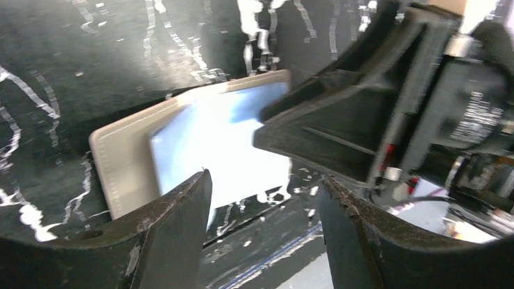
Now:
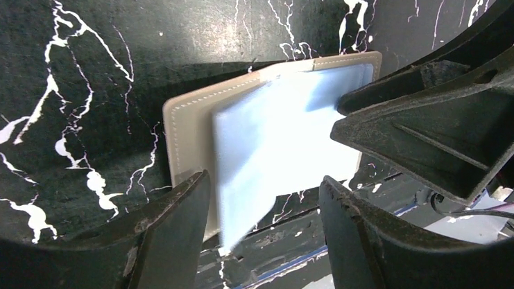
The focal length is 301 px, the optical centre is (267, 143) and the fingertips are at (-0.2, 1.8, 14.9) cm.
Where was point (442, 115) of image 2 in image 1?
[336, 114]
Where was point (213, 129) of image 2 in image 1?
[150, 151]
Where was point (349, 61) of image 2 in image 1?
[261, 80]
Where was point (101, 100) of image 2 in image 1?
[28, 138]
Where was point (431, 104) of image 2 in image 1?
[324, 106]
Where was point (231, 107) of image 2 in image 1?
[159, 130]
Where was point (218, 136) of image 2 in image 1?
[155, 157]
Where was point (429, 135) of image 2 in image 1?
[331, 133]
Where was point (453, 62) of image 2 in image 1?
[345, 70]
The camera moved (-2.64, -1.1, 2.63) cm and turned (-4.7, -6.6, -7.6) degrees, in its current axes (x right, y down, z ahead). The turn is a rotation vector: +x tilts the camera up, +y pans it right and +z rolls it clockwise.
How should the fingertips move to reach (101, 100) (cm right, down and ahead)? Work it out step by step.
In image 1: (28, 138)
Lens distortion: small, but the parallax is too slight for a reliable depth
Depth by eye ≈ 14.2 cm
Right of the camera = (x − centre x) × depth / focal length = (101 − 267) × 14.2 / 301 = -7.8 cm
Down from the camera = (y − centre y) × depth / focal length = (100 − 143) × 14.2 / 301 = -2.0 cm
Offset = (right, down, depth) − fingertips = (-7.8, -2.0, 14.2) − (-0.2, 1.8, 14.9) = (-7.6, -3.8, -0.7) cm
Between the fingers? no
